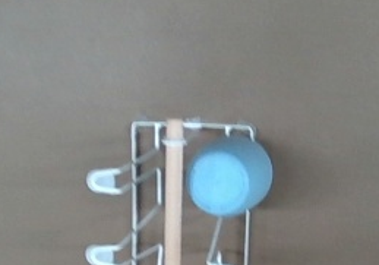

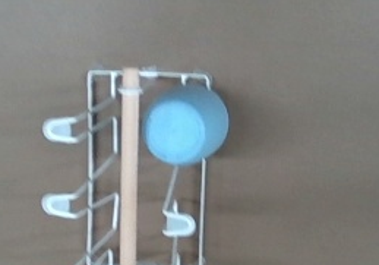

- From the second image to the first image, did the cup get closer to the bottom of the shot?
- yes
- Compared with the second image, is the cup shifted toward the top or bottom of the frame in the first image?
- bottom
